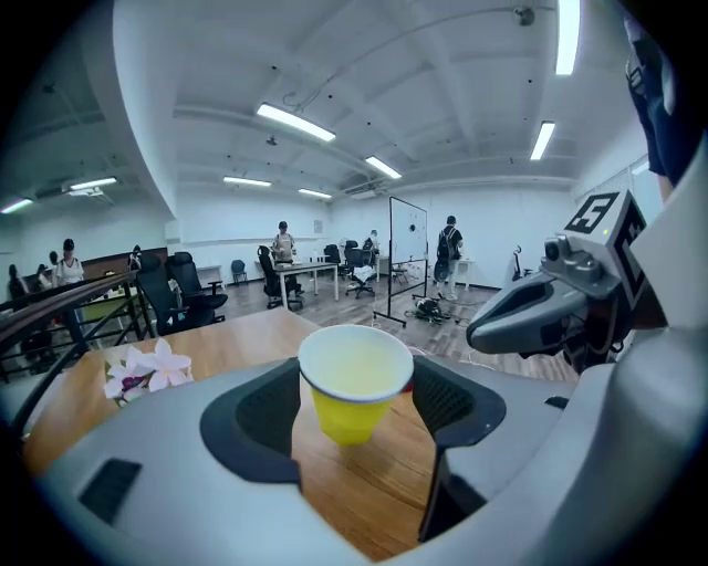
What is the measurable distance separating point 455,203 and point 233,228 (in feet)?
21.256

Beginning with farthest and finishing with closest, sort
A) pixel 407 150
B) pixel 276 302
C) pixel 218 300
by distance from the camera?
1. pixel 407 150
2. pixel 276 302
3. pixel 218 300

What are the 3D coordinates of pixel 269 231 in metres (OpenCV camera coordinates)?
(-2.871, -1.644, 5.249)

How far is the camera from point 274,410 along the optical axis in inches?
2.41

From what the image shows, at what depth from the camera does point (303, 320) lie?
0.709 m

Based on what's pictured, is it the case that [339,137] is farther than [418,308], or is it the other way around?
[339,137]

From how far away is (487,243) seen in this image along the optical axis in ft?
11.508

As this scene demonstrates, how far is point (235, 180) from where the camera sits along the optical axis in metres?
3.276

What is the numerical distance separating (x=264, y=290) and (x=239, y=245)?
313.0 centimetres

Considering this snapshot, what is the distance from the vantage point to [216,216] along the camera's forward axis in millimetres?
3932

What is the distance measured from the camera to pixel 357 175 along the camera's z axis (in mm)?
5058

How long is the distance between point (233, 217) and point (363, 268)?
429.1 centimetres

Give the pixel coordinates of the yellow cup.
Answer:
[352, 380]

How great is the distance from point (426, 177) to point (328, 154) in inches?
108.98

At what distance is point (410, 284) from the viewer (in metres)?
4.326

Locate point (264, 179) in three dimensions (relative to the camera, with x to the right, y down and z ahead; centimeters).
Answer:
(-260.4, -295.2, 415.7)

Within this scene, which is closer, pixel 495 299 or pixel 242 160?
pixel 495 299

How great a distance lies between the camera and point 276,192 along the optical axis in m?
5.156
